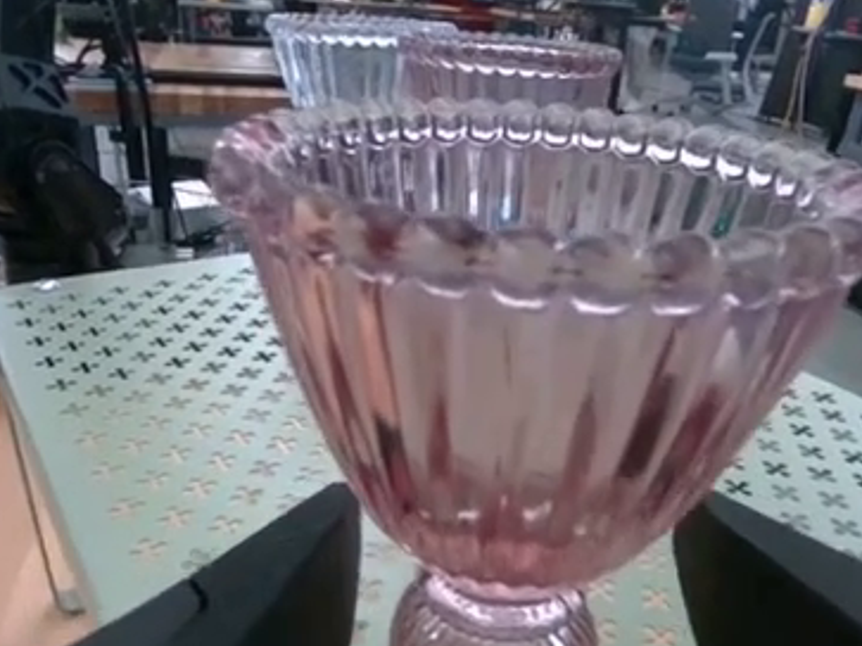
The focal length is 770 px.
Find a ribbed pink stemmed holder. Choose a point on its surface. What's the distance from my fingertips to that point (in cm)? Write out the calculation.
Where the fingertips would meet: pixel (530, 519), depth ~ 10.9 cm
Ribbed pink stemmed holder: pixel (461, 67), depth ~ 21.7 cm
Ahead = object depth - fingertip depth = 21.7 - 10.9 = 10.8 cm
Right of the fingertips ~ -0.9 cm
Down from the fingertips ~ -10.9 cm
Straight-line distance = sqrt(ahead**2 + right**2 + down**2) = sqrt(10.8**2 + (-0.9)**2 + (-10.9)**2) = 15.4 cm
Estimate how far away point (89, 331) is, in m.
0.24
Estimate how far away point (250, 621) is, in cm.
6.6
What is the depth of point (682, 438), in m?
0.07
